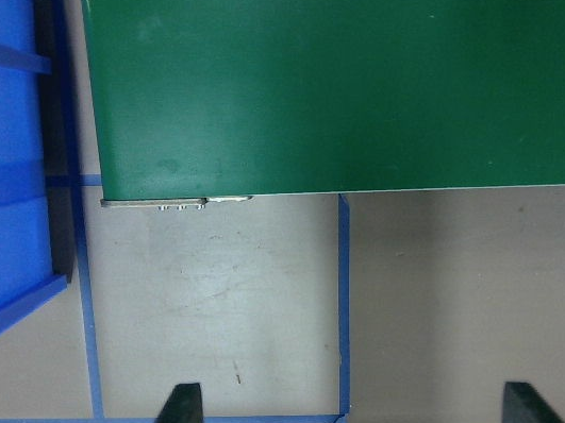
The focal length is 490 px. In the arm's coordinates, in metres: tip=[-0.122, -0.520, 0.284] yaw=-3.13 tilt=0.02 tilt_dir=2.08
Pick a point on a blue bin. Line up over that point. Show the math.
Blue bin: pixel (16, 280)
Spot straight below the gripper: (331, 235)
Error right in the picture: about -0.252 m
Error up in the picture: about -0.018 m
Picture right, in the arm's axes = (cos(yaw), sin(yaw)) = (cos(-3.13), sin(-3.13)) = (-1.000, -0.012)
Picture up, in the arm's axes = (-sin(yaw), cos(yaw)) = (0.012, -1.000)
Move = error right * picture right + error up * picture up = -0.252 * (-1.000, -0.012) + (-0.018) * (0.012, -1.000) = (0.252, 0.021) m
New position = tip + move = (-0.122, -0.520) + (0.252, 0.021) = (0.130, -0.499) m
Length of the move = sqrt(0.252^2 + 0.021^2) = 0.253 m
Lined up to begin with (within 0.02 m)? 0.253 >= 0.02, so no
